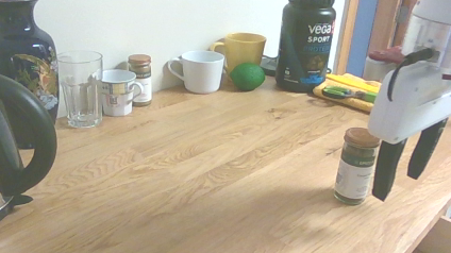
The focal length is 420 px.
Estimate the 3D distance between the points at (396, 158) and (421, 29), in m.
0.15
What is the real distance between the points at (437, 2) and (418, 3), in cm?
2.9
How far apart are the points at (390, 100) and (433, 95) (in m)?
0.07
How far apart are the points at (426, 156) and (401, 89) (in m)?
0.18
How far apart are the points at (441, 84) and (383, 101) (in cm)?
8.5
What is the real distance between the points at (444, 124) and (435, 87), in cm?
10.8
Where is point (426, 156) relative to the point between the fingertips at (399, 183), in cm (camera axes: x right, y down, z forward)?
3.8, -3.5, 0.4
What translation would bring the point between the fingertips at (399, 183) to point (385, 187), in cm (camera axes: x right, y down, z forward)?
-3.5, 0.0, -3.9
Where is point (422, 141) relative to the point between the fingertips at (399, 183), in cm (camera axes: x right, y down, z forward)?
3.3, -5.5, 0.3
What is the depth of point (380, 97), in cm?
44.2
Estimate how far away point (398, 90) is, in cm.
42.7
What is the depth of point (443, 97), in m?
0.48
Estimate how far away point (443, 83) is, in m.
0.46
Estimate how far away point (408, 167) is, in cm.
58.2
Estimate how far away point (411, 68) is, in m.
0.43
